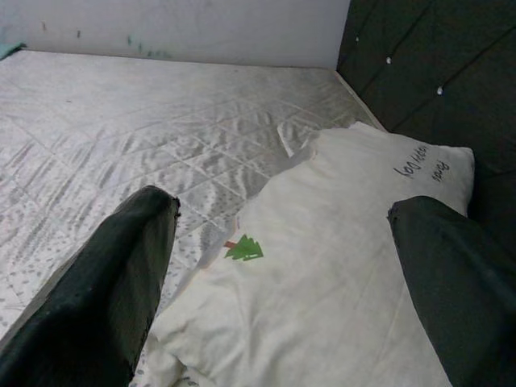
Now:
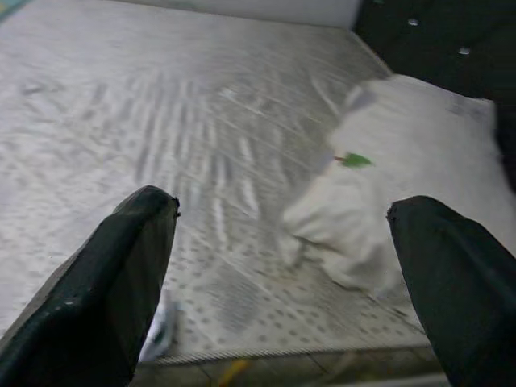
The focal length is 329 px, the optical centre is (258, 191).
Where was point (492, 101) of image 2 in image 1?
[472, 151]
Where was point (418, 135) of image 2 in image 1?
[338, 209]
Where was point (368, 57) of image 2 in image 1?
[349, 98]
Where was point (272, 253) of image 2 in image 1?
[145, 367]
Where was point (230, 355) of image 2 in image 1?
out of view
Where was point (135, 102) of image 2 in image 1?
[60, 163]
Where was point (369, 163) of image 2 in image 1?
[260, 253]
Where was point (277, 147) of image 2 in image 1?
[206, 212]
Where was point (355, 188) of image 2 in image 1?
[231, 291]
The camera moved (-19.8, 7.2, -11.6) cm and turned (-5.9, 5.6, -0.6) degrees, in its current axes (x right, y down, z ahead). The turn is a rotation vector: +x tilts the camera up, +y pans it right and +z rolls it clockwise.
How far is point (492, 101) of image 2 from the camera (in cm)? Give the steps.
In image 1: (472, 151)
Lens distortion: small
Corrected for the turn = (472, 151) rotated by (5.9, -5.6, 0.6) degrees = (433, 121)
Disparity in x = 433 - 492 = -59 px
Pixels from centre = 433 - 258 = 175 px
Depth = (focal length * move right - pixels from centre * move ahead) / disparity = (329 * (-19.8) - 175 * (-11.6)) / (-59) = (-6514.2 - (-2030)) / (-59) = -4484.2 / (-59) = 76.0 cm
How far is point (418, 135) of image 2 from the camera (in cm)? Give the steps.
In image 1: (338, 209)
Lens distortion: small
Corrected for the turn = (338, 209) rotated by (5.9, -5.6, 0.6) degrees = (305, 176)
Disparity in x = 305 - 418 = -113 px
Pixels from centre = 305 - 258 = 47 px
Depth = (focal length * move right - pixels from centre * move ahead) / disparity = (329 * (-19.8) - 47 * (-11.6)) / (-113) = (-6514.2 - (-545.2)) / (-113) = -5969 / (-113) = 52.8 cm
